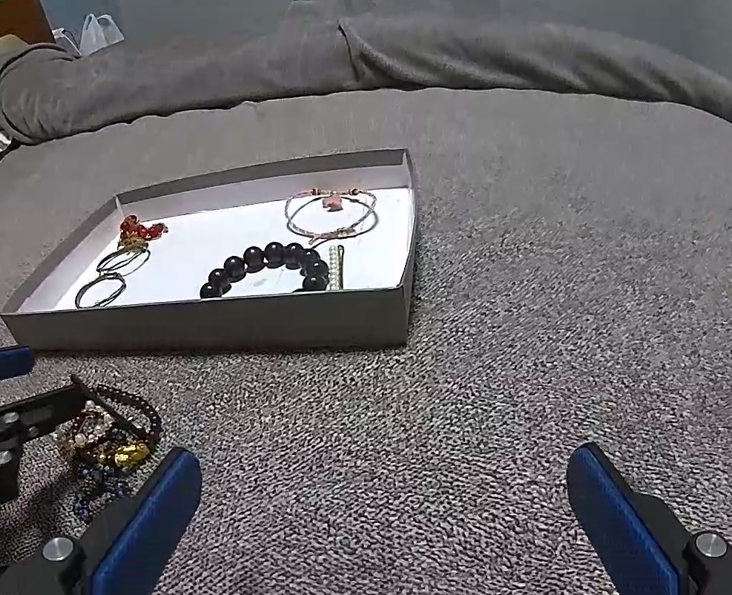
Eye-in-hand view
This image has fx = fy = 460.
> Camera-to-spot at 340,529 range?
It's roughly 15.3 centimetres from the lens.
> Estimate the camera's range to the spot at 360,311.
Its depth is about 22.1 centimetres.
> depth of the spot at 308,392
The depth is 21.3 centimetres.
> Between the spot at 685,237 and the spot at 270,340, which is at greater depth?
The spot at 685,237 sits farther back.
> Checking: how far is the spot at 94,318 from my camera right now?
Its depth is about 24.0 centimetres.
